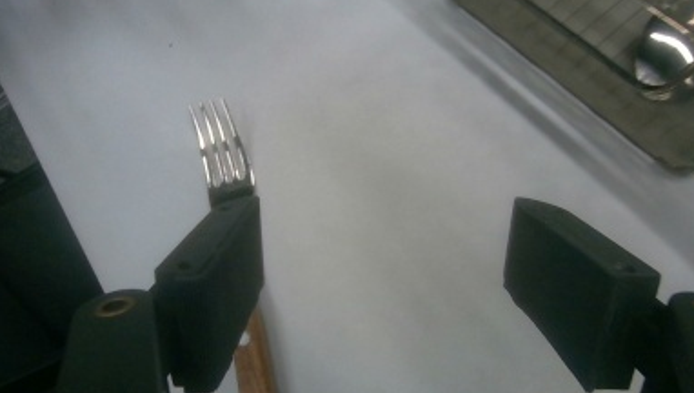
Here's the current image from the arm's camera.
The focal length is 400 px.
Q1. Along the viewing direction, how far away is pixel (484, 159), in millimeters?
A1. 186 millimeters.

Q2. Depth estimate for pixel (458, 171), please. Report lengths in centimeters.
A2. 19 centimeters.

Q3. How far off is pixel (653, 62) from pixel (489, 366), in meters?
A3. 0.16 meters.

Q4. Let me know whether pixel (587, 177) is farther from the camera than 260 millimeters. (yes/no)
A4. No.

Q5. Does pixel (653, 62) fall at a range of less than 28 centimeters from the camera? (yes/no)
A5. Yes.

